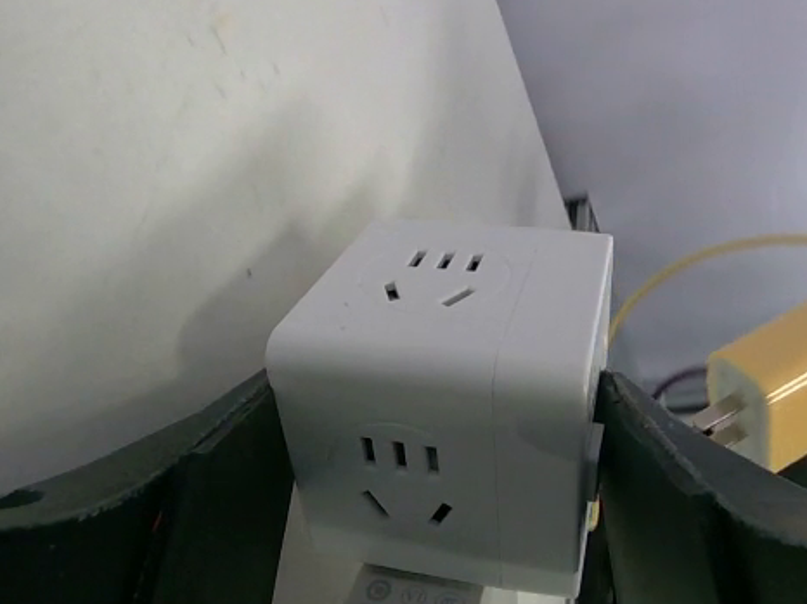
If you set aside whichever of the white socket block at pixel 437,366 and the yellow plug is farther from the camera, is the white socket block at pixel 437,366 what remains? Yes
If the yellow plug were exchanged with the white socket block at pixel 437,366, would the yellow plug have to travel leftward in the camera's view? Yes
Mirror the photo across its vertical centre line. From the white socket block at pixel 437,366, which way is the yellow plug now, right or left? Left
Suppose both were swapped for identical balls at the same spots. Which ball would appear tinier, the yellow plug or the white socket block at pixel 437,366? The yellow plug
